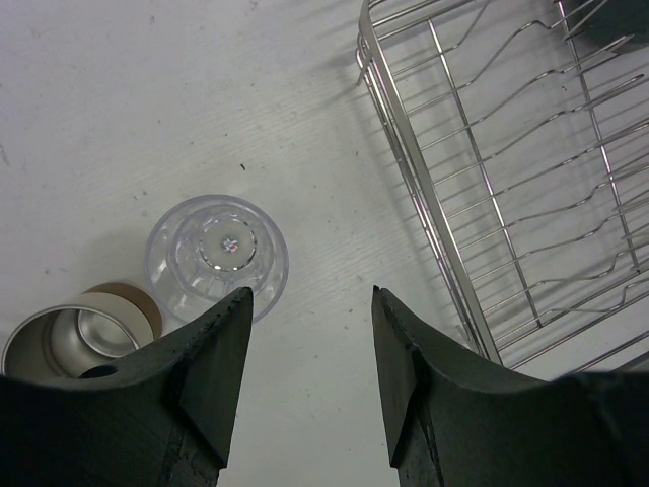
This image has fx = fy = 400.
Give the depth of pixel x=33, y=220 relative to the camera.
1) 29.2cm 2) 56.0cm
1

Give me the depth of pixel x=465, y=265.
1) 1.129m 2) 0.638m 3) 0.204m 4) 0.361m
4

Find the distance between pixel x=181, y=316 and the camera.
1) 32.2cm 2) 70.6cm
1

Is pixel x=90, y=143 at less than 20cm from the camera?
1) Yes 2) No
2

